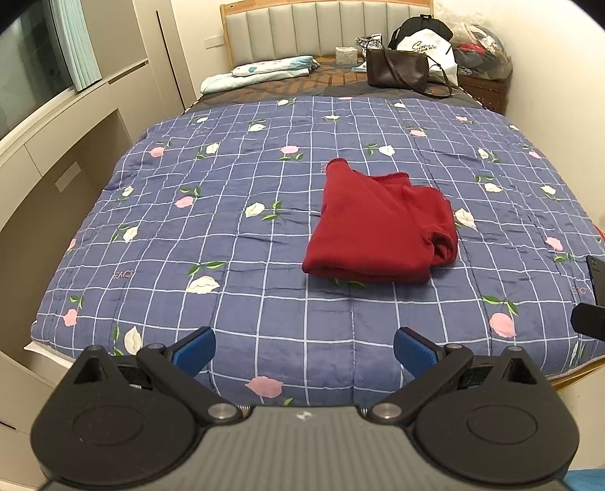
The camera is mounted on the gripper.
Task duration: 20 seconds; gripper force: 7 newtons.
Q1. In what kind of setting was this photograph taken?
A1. It was taken in what appears to be a bedroom.

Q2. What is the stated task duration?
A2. 20 seconds.

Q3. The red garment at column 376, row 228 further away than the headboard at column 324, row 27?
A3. No.

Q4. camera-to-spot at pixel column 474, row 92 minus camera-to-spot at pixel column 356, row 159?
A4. It's 82.5 centimetres farther away.

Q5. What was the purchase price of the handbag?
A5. The price of the handbag cannot be determined from the photo.

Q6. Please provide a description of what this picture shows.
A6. The picture shows a folded red garment on a bed with a blue checked floral cover, with bags near the headboard and a dark two-fingered gripper in the foreground.

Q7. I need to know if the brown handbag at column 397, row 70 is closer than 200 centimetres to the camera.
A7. Yes.

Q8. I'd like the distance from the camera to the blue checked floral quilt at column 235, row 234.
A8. That's 52.9 centimetres.

